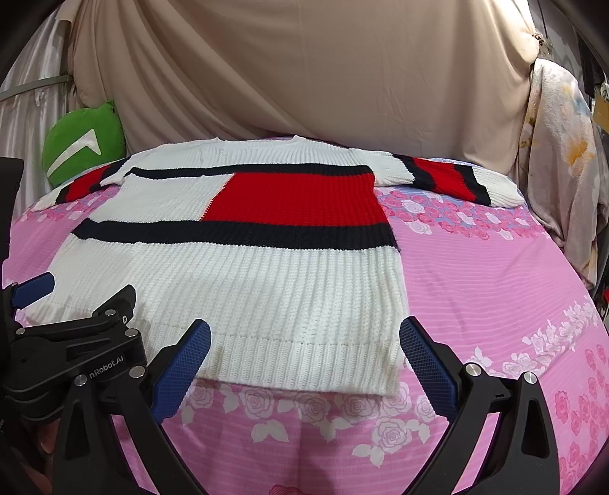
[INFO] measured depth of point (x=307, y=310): 177 mm
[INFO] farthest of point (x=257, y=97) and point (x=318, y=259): Point (x=257, y=97)
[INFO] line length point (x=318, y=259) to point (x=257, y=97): 484 mm
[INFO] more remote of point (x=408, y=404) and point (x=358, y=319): Point (x=358, y=319)
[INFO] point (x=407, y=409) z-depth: 126 mm
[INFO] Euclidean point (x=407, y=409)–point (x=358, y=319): 79 mm
